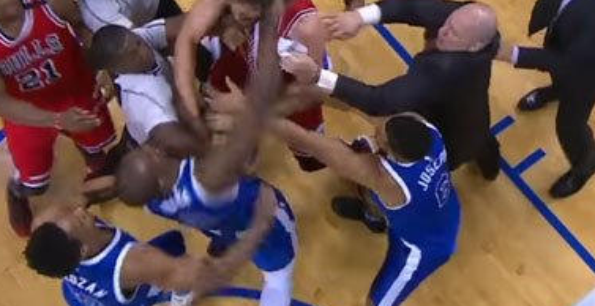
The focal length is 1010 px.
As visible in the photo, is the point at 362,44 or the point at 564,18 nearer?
the point at 564,18

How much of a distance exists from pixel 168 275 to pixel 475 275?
1403 mm

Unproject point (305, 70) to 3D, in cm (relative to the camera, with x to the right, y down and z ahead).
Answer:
(3, -27, 323)

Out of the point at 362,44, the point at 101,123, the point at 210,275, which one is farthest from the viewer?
the point at 362,44

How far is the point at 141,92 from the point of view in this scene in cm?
323

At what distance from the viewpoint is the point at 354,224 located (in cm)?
398

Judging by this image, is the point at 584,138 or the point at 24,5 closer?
the point at 24,5

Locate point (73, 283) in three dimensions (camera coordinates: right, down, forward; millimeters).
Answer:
(-684, 397, 3097)

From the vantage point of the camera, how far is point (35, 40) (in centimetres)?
326

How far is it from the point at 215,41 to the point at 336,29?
42cm

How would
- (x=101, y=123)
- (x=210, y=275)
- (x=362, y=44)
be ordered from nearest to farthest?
(x=210, y=275) → (x=101, y=123) → (x=362, y=44)

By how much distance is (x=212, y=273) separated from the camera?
118 inches

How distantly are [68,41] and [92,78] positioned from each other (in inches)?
8.4

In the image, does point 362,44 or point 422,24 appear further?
point 362,44

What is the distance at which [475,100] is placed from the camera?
10.9ft

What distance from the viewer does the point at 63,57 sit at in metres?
3.38

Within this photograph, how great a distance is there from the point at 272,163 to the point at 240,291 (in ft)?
1.83

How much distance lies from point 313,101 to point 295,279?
79 centimetres

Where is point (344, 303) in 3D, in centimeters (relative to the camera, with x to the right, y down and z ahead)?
(18, 57, 383)

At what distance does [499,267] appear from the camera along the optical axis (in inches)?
154

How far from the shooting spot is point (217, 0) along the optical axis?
3260 millimetres

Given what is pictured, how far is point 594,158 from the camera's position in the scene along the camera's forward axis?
13.0 ft

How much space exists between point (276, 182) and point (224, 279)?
101 centimetres
